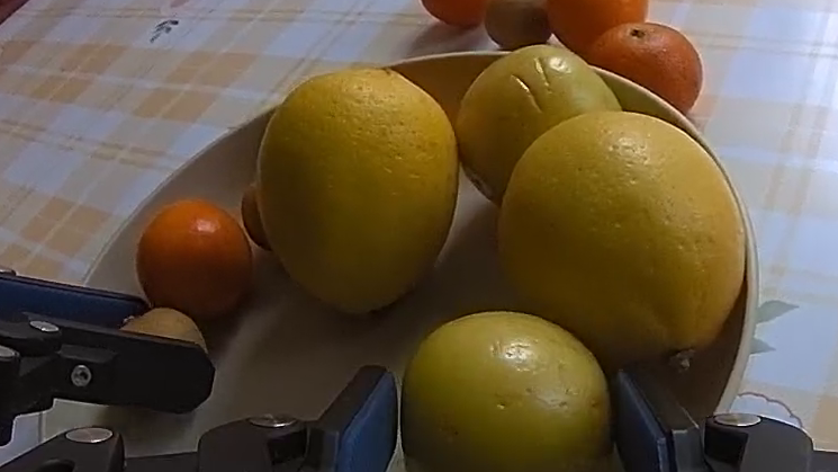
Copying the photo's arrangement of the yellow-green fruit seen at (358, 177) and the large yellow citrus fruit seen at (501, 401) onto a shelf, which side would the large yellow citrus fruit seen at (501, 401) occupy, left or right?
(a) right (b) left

a

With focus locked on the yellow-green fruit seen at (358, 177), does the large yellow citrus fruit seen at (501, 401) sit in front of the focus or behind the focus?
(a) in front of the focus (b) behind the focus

a

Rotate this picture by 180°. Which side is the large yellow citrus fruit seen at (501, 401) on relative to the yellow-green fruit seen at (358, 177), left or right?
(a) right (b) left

b

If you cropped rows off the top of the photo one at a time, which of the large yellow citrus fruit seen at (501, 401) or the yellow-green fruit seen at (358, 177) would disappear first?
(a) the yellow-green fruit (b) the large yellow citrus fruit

a

